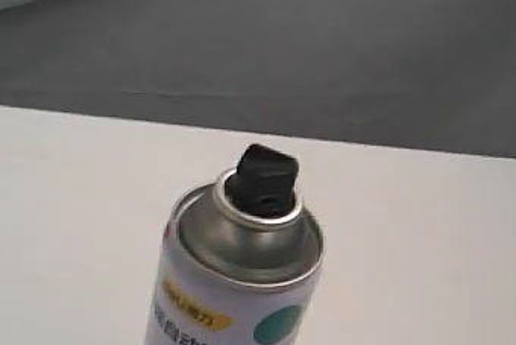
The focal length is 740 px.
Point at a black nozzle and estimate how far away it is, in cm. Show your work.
Pixel: (260, 186)
Edges: (253, 215), (274, 150)
Span in pixels = sqrt((274 - 253)^2 + (215 - 150)^2) = 68 px
Actual span: about 2.3 cm
Depth = focal length * actual span / span in pixels = 740 * 2.3 / 68 = 25.0 cm
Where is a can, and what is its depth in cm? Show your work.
Pixel: (243, 242)
Edges: (155, 291), (291, 342)
Span in pixels = sqrt((291 - 155)^2 + (342 - 291)^2) = 145 px
Actual span: about 5.4 cm
Depth = focal length * actual span / span in pixels = 740 * 5.4 / 145 = 27.6 cm
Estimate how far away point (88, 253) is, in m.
0.420
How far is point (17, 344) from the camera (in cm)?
36.5
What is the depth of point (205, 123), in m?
0.849
